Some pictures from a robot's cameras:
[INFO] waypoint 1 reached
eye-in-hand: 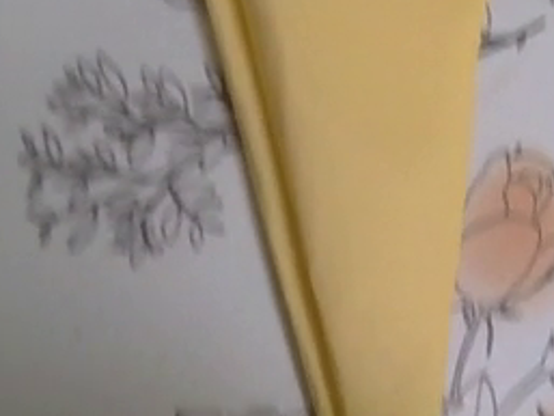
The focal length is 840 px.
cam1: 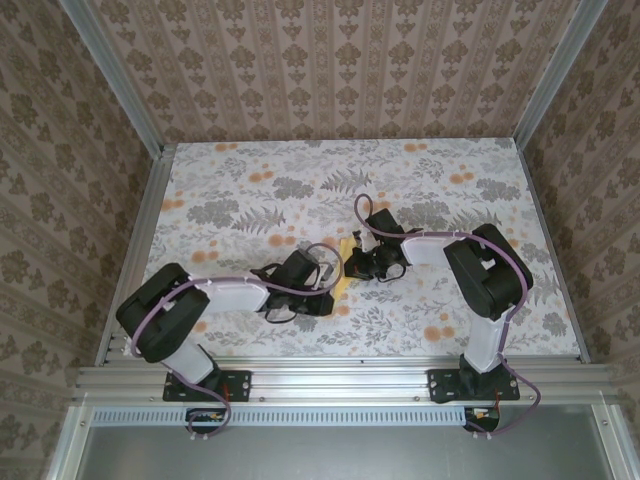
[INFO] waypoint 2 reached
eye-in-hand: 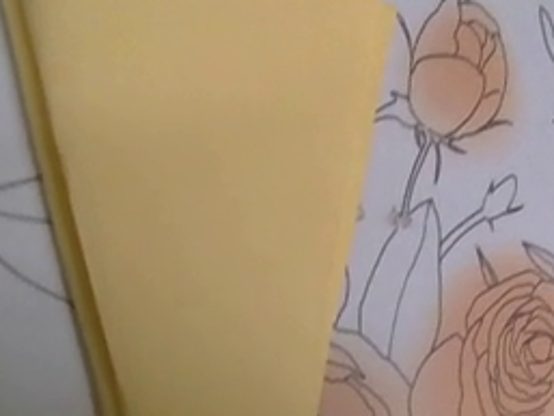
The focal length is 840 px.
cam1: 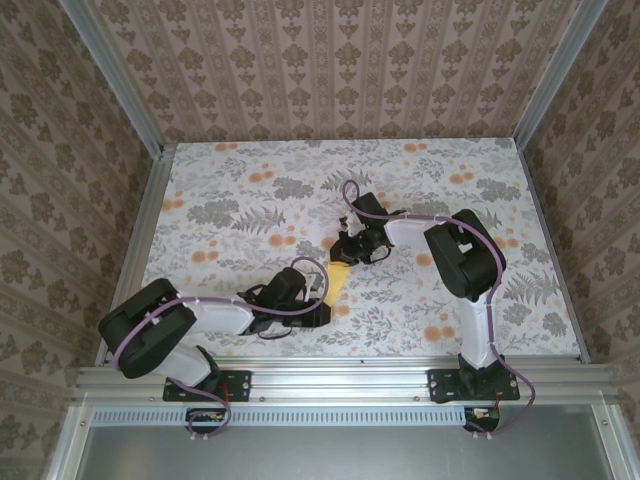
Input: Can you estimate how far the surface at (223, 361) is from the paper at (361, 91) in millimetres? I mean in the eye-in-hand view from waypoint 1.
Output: 31mm
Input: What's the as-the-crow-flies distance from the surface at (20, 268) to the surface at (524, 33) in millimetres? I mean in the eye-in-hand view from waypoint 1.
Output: 60mm
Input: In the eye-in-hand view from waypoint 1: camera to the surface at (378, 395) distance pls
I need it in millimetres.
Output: 87mm
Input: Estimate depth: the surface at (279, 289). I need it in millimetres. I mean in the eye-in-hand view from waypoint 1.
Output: 84mm
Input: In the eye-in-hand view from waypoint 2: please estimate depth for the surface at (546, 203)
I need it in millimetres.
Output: 114mm
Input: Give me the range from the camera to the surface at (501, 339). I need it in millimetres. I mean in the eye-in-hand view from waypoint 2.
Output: 108mm
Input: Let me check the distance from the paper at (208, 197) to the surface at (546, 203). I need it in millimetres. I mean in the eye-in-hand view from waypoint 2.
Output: 53mm
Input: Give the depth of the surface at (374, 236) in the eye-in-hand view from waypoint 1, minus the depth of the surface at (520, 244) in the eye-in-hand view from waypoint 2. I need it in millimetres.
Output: -23mm
